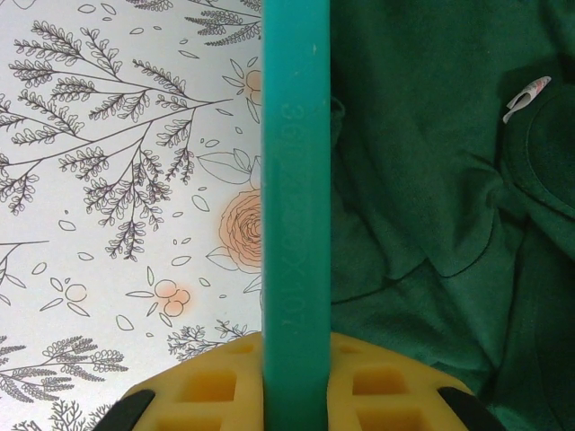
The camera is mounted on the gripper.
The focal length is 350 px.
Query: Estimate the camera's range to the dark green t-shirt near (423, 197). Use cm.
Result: 14.0
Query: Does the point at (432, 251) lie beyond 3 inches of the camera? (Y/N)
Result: Y
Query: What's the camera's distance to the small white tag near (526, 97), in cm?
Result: 15.3
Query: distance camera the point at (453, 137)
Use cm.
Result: 15.0
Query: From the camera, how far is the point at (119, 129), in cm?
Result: 15.4
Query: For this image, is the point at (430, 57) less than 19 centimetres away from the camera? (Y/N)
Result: Y
